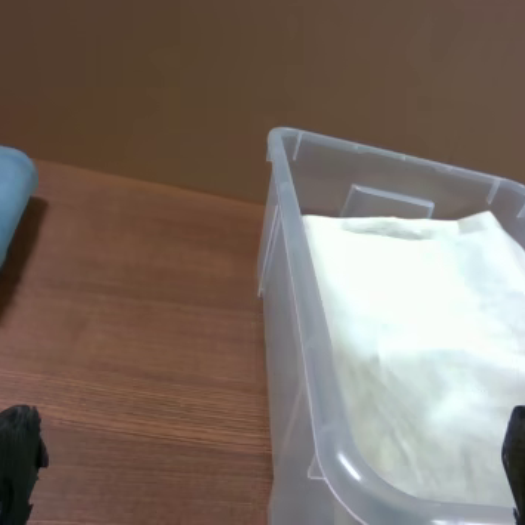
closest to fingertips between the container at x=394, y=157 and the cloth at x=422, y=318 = the cloth
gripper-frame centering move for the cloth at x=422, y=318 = right by 0.110 m, down by 0.129 m
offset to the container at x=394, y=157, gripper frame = right by 0.111 m, down by 0.043 m, forward by 0.389 m
